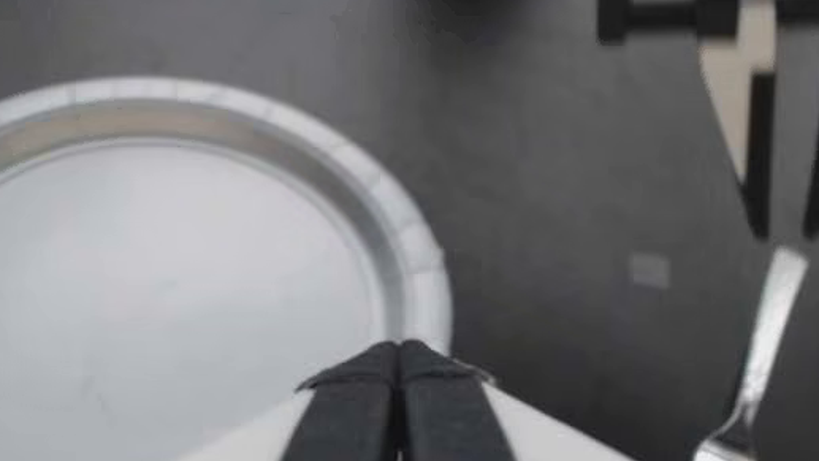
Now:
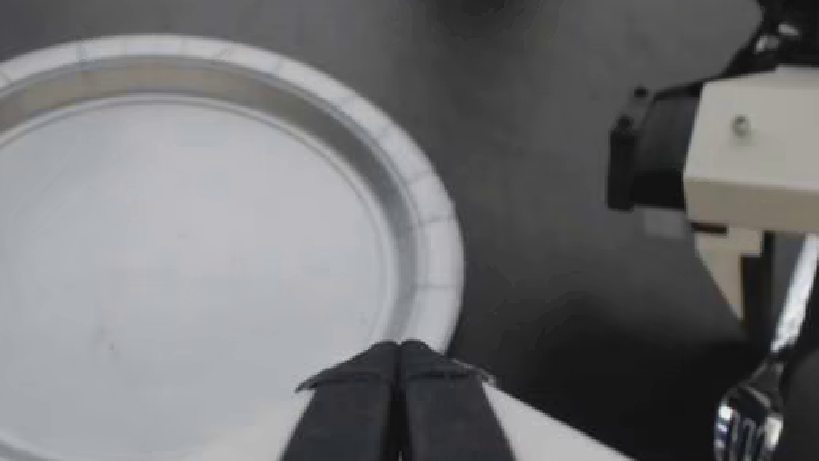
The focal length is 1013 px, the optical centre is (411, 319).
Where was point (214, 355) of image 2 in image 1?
[202, 407]
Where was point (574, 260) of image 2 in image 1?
[560, 310]
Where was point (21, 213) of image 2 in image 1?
[10, 259]
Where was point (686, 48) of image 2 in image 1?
[674, 93]
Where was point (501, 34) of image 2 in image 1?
[491, 77]
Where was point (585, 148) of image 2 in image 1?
[573, 195]
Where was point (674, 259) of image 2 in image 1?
[659, 309]
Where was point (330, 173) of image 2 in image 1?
[319, 220]
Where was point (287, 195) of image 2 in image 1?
[276, 242]
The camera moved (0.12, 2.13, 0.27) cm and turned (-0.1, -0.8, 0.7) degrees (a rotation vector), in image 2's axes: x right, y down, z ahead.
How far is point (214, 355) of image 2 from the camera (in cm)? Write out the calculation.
Match in image 1: (202, 407)
Lens distortion: small
With the camera's turn undone = (202, 407) rotated by (0.1, 0.8, -0.7) degrees = (218, 407)
Shift in y = 407 − 355 = 52 px
Pixels from centre = 407 − 319 = 88 px
Depth = (focal length × move down − pixels from centre × move ahead) ÷ shift = (1013 × 2.13 − 88 × 0.27) ÷ 52 = (2157.69 − 23.76) ÷ 52 = 2133.93 ÷ 52 = 41.0 cm
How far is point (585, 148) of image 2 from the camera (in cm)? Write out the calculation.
Match in image 1: (573, 195)
Lens distortion: small
With the camera's turn undone = (573, 195) rotated by (0.1, 0.8, -0.7) degrees = (586, 191)
Shift in y = 191 − 148 = 43 px
Pixels from centre = 191 − 319 = -128 px
Depth = (focal length × move down − pixels from centre × move ahead) ÷ shift = (1013 × 2.13 − (-128) × 0.27) ÷ 43 = (2157.69 − (-34.56)) ÷ 43 = 2192.25 ÷ 43 = 51.0 cm
